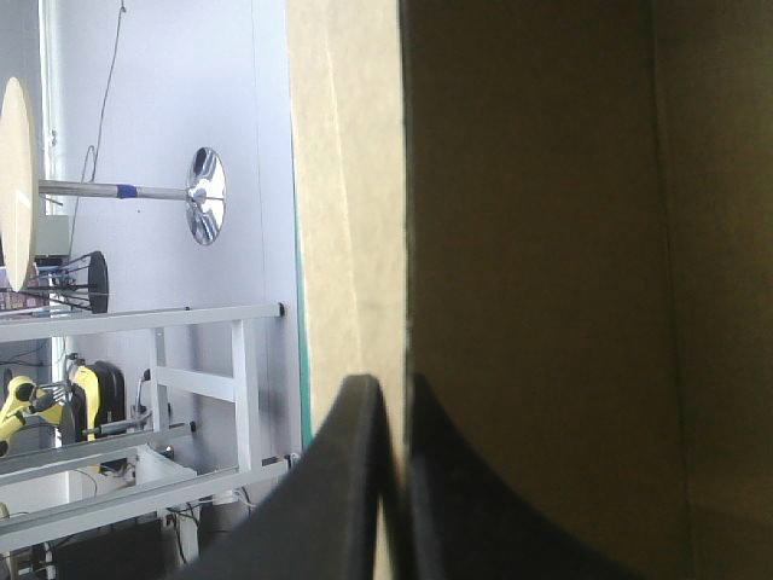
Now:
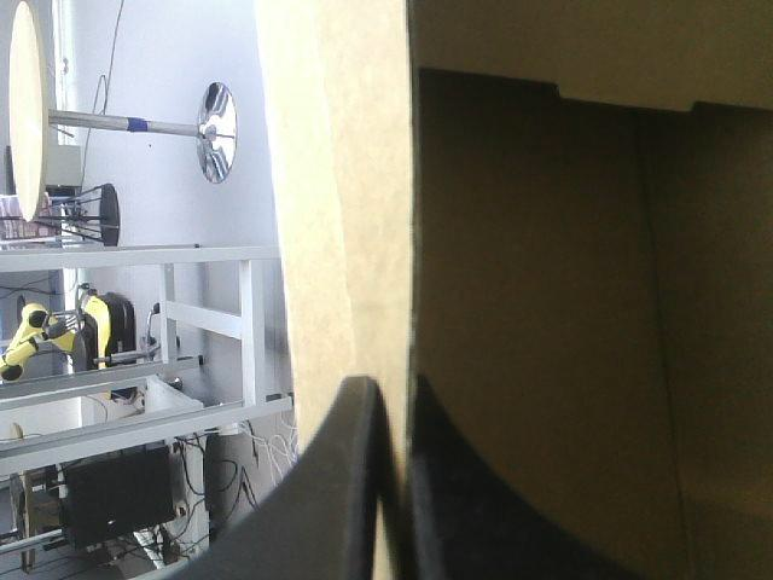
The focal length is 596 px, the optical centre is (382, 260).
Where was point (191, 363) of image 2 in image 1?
[183, 430]
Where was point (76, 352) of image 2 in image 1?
[64, 424]
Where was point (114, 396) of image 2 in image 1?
[103, 469]
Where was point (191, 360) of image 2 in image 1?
[183, 427]
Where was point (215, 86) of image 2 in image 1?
[203, 151]
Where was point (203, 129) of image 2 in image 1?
[192, 193]
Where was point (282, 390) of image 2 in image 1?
[278, 453]
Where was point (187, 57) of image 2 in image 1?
[175, 124]
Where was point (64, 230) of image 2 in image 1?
[52, 300]
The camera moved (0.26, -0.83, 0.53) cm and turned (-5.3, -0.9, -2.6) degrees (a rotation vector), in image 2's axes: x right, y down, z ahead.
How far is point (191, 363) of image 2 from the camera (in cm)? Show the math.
In image 1: (183, 430)
Lens distortion: small
With the camera's turn undone = (183, 430) rotated by (5.3, 0.9, 2.6) degrees = (191, 362)
Parallax in y = 362 − 363 = -1 px, too small to triangulate
Depth ≈ 251.6 cm
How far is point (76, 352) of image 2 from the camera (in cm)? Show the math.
In image 1: (64, 424)
Lens distortion: small
With the camera's turn undone = (64, 424) rotated by (5.3, 0.9, 2.6) degrees = (76, 351)
Parallax in y = 351 − 352 = -1 px, too small to triangulate
Depth ≈ 312.3 cm
